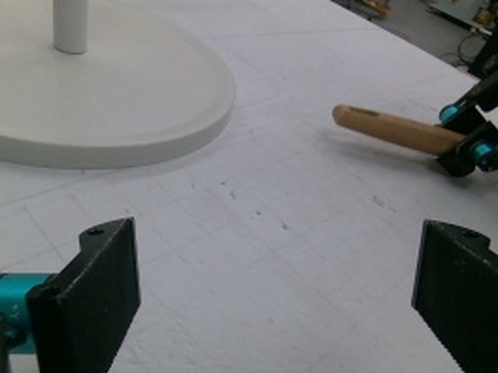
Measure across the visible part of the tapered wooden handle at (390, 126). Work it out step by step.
Real size ≈ 9.0 cm
Endpoints: (335, 110), (454, 146)
Size in pixels = √((454 - 335)² + (146 - 110)²) = 124 px
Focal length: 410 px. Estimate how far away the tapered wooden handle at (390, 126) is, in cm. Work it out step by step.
Depth = focal length · real size / size in pixels = 410 · 9.0 / 124 = 29.8 cm
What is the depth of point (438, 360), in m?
0.171
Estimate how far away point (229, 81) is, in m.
0.288
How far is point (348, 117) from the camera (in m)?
0.289
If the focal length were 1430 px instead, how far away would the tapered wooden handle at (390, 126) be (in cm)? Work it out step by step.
Depth = focal length · real size / size in pixels = 1430 · 9.0 / 124 = 103.8 cm
